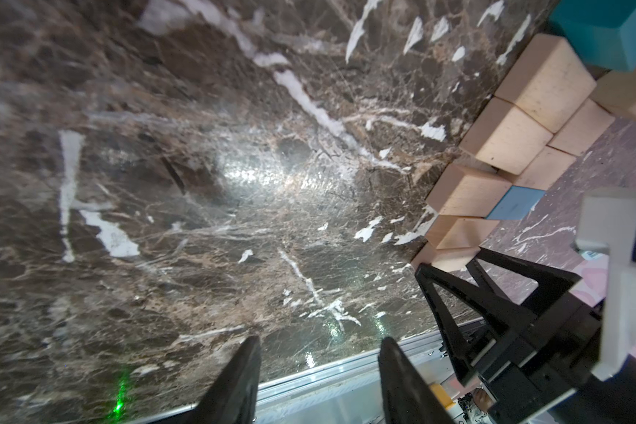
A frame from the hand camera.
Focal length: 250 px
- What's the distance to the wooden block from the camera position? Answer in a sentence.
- It's 14 cm away.
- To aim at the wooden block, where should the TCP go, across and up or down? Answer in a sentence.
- You'd go 11 cm to the right and 6 cm up.
